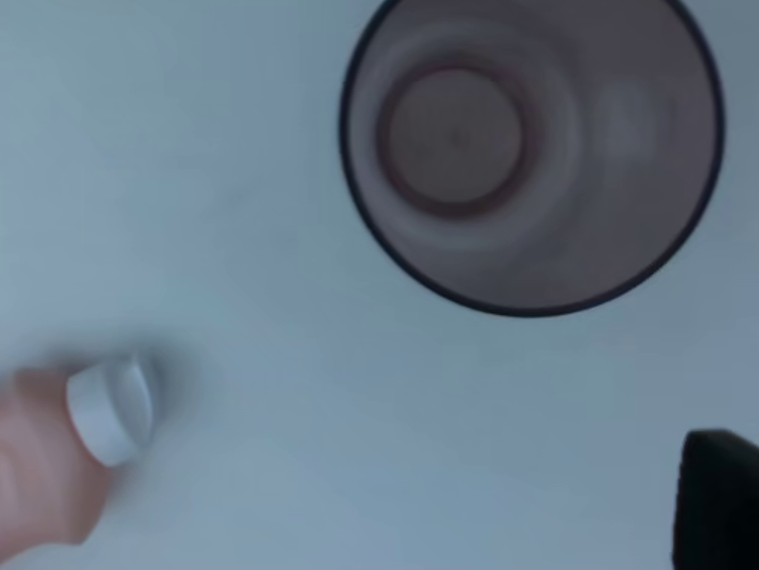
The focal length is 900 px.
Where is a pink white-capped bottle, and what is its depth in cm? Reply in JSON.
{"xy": [14, 456], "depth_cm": 24.5}
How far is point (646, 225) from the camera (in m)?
0.264
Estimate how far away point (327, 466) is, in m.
0.272
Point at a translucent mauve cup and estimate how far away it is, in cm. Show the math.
Position in the image: (532, 122)
Opposite edges: (339, 124), (723, 124)
Apparent size = 723 − 339 = 384 px
Physical size ≈ 11.1 cm
Depth = focal length × physical size / apparent size = 900 × 11.1 / 384 = 26.0 cm
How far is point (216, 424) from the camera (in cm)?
27.0
